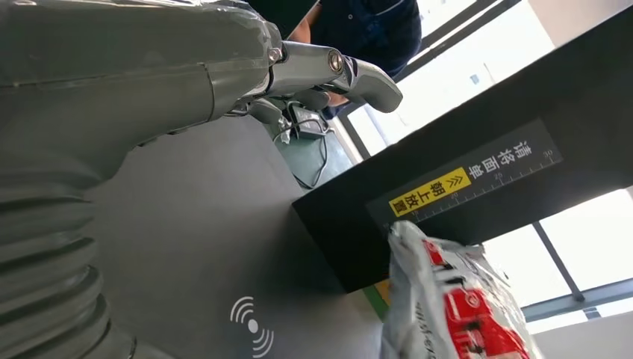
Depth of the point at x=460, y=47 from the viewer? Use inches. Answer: 107.7 in
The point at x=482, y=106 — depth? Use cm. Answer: 34.6 cm
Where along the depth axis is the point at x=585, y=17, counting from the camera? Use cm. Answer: 225.3 cm
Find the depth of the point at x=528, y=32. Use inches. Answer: 99.7 in
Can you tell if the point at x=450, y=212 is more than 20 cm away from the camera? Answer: Yes
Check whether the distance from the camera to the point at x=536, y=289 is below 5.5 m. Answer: Yes
